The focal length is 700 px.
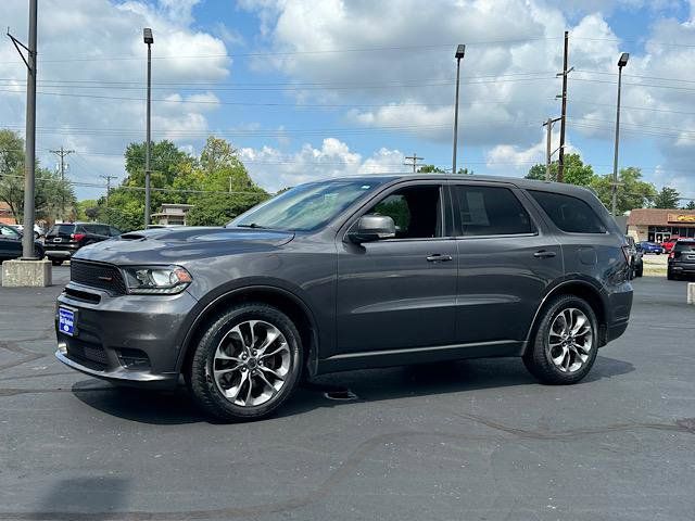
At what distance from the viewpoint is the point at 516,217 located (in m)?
6.15

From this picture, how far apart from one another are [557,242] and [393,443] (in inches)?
107

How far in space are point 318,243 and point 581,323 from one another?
2.76 metres

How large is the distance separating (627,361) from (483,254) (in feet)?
9.79

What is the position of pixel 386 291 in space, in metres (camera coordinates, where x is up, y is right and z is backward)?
(-0.23, 0.29, -5.25)

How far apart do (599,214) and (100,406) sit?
483cm

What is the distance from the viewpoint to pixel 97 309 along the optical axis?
458 cm

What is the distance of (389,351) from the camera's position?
532 centimetres

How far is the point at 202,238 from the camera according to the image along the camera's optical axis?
491 centimetres

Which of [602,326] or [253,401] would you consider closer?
[253,401]

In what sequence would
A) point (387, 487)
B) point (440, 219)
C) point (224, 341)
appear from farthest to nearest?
point (440, 219), point (224, 341), point (387, 487)

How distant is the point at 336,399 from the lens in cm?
557

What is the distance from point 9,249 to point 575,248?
2084 centimetres

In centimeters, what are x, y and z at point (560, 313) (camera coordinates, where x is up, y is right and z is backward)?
(-47, 190, -620)

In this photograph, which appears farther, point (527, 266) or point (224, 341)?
point (527, 266)

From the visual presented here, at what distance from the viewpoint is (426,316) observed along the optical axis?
543 centimetres

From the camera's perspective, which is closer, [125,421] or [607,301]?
[125,421]

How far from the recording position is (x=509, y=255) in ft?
19.3

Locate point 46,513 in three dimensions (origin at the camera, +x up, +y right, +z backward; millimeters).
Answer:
(-1182, -1405, -3248)

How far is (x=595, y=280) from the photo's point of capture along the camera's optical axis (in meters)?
6.38

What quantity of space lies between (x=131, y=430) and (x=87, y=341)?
0.67 m

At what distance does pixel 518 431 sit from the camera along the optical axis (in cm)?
483

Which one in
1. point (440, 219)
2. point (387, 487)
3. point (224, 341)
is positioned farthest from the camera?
point (440, 219)
